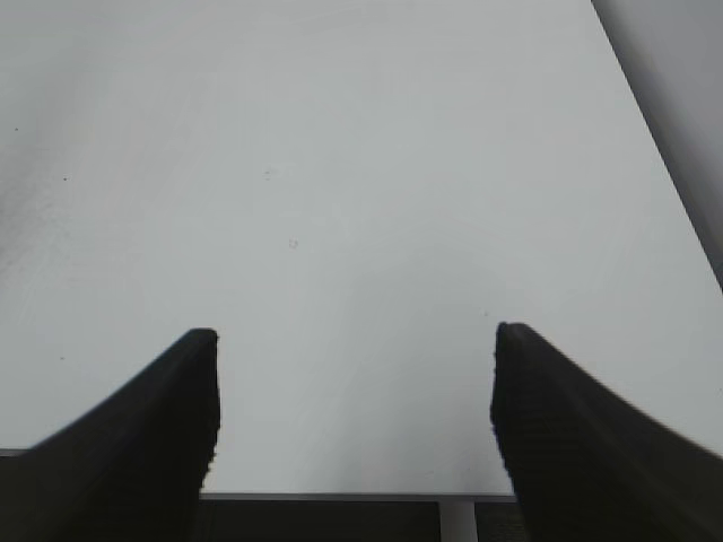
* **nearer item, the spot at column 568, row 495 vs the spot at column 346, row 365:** spot at column 568, row 495
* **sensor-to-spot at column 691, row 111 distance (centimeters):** 46
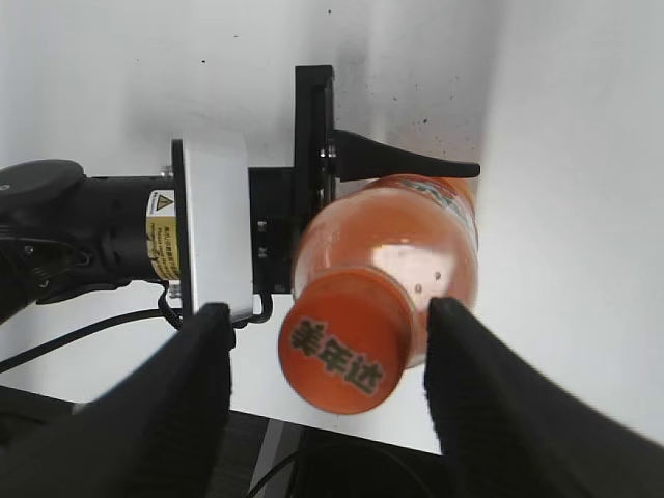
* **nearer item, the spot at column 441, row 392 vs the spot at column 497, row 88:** spot at column 441, row 392
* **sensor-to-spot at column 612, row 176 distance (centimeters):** 30
